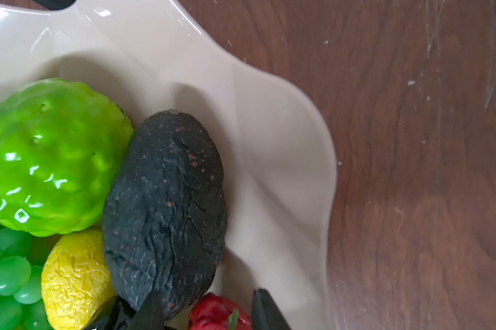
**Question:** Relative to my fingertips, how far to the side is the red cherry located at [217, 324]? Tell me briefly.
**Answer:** Roughly 5 millimeters right.

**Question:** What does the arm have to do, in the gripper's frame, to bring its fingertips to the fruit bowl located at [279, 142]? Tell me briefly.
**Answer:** Head 26 millimeters right, 44 millimeters up and 27 millimeters forward.

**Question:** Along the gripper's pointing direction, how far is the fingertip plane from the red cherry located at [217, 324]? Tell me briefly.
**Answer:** The red cherry located at [217, 324] is 16 millimeters ahead.

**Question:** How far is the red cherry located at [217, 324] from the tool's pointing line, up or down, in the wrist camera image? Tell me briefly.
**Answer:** 34 millimeters down in the wrist view.

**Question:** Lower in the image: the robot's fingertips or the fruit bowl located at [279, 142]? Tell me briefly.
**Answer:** In the image, the robot's fingertips appear lower than the fruit bowl located at [279, 142].

